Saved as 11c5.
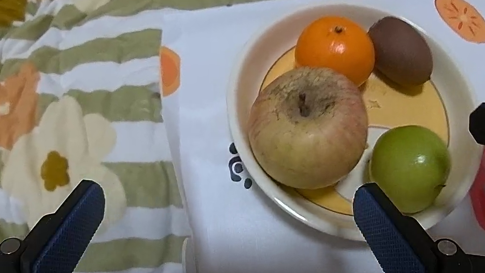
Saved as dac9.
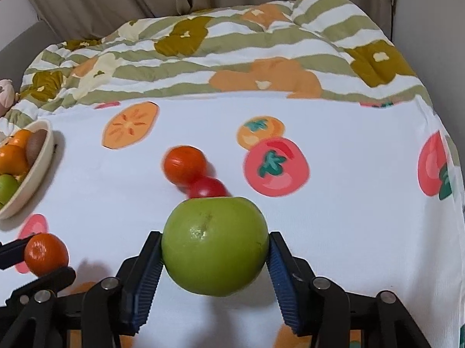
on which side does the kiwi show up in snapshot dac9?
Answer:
left
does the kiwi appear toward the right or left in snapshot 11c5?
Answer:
right
